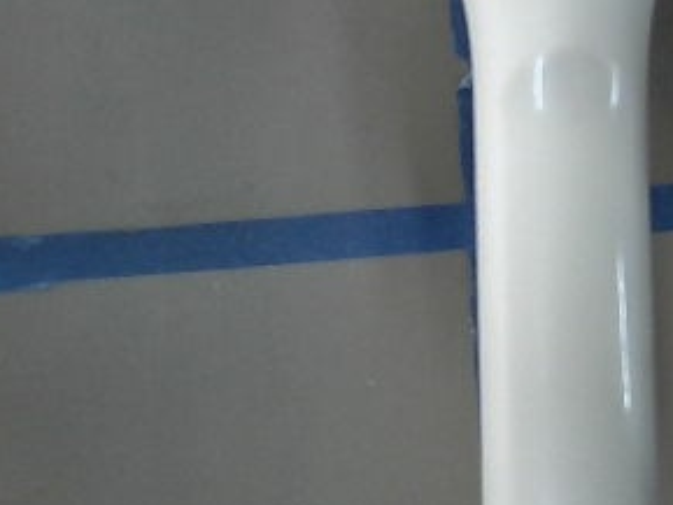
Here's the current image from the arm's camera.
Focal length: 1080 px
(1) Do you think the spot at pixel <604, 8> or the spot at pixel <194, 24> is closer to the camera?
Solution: spot at pixel <604, 8>
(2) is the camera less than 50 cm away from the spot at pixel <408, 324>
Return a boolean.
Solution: True
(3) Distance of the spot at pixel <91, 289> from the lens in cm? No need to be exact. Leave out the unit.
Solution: 22
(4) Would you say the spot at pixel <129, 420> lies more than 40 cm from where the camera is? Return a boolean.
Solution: False
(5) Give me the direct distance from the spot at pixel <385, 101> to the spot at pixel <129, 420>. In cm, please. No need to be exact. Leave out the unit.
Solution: 8
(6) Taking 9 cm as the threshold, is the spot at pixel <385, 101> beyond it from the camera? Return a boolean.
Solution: True
